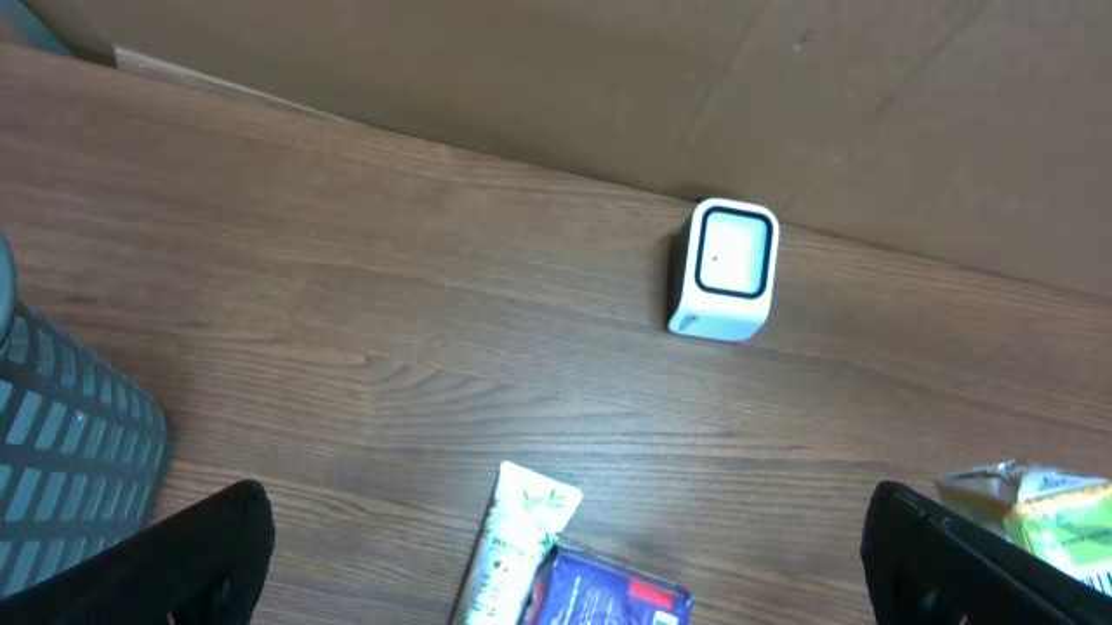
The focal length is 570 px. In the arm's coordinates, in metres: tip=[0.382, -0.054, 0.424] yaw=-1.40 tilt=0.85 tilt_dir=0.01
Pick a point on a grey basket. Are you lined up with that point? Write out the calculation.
Grey basket: pixel (82, 422)
Going straight down, the gripper lands at: (466, 532)
Error right in the image ≈ -0.237 m
Error up in the image ≈ 0.056 m
Image right, in the arm's axes = (cos(yaw), sin(yaw)) = (cos(-1.40), sin(-1.40)) = (0.170, -0.985)
Image up, in the arm's axes = (-sin(yaw), cos(yaw)) = (0.985, 0.170)
Move = error right × image right + error up × image up = -0.237 × (0.170, -0.985) + 0.056 × (0.985, 0.170) = (0.015, 0.243) m
New position = tip + move = (0.382, -0.054) + (0.015, 0.243) = (0.397, 0.189) m
Length of the move = √(0.015² + 0.243²) = 0.243 m
Lined up (within 0.02 m)? 0.243 ≥ 0.02, so no
